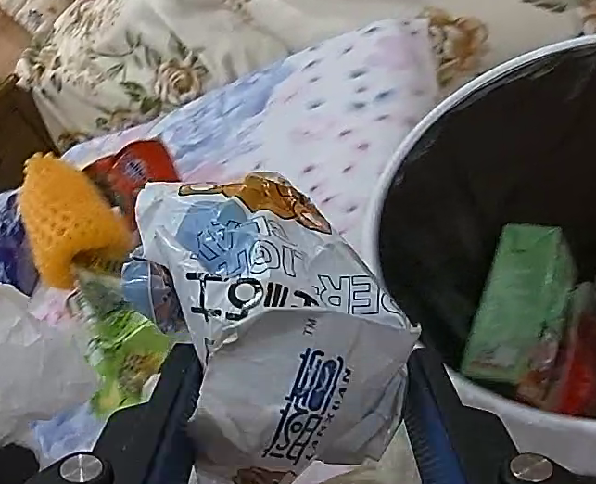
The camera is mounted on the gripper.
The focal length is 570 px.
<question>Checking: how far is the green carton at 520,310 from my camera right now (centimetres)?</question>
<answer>26.5</answer>
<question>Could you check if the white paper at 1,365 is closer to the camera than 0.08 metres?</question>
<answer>no</answer>
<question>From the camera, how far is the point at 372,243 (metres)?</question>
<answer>0.210</answer>
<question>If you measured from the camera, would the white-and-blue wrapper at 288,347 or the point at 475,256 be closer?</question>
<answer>white-and-blue wrapper at 288,347</answer>
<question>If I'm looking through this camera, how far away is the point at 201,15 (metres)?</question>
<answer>0.939</answer>
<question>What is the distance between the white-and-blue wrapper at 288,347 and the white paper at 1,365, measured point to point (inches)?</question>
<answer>5.4</answer>
